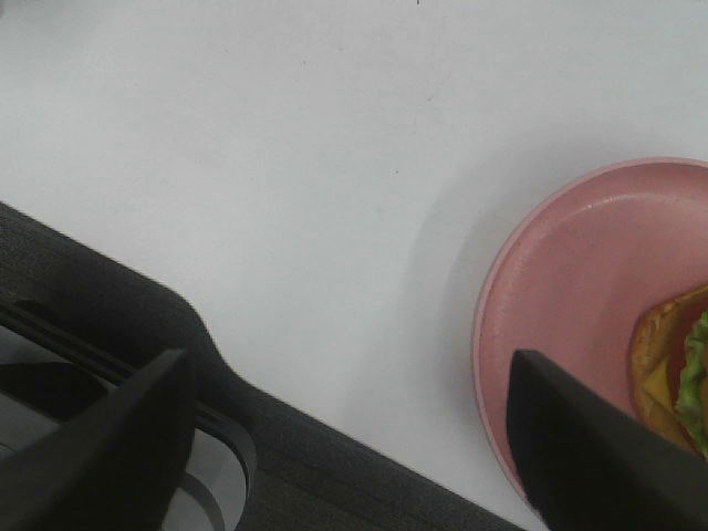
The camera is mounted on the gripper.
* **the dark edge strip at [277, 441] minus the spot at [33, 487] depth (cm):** 75
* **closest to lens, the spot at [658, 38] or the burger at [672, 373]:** burger at [672, 373]
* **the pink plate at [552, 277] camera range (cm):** 30
